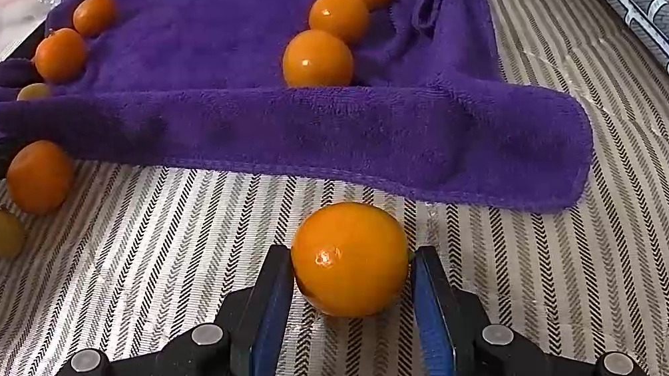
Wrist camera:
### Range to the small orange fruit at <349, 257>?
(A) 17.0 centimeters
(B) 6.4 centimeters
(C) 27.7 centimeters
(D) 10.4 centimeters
D

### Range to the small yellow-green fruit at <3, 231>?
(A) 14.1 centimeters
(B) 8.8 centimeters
A

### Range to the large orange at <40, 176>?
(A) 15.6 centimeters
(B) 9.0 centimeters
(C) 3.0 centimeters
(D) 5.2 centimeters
A

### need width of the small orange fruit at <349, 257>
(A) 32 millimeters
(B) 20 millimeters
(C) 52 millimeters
A

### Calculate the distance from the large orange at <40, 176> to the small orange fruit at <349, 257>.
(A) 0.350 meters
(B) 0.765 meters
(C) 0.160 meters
C

